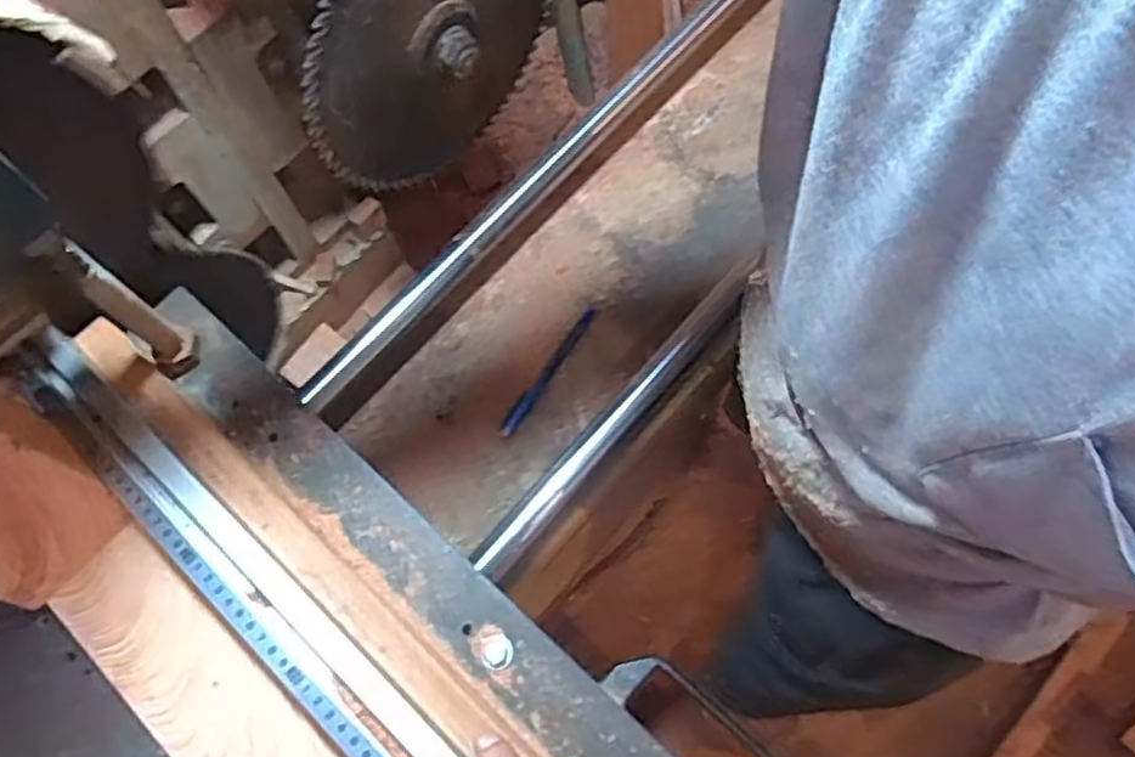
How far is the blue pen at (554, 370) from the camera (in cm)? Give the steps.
Edge pixels: (598, 307), (502, 437)
Real span across the line of sight ≈ 14.0 cm
Span in pixels = √((598 − 502)² + (437 − 307)²) = 162 px
Focal length ≈ 820 px
Depth = focal length × real span / span in pixels = 820 × 14.0 / 162 = 70.9 cm
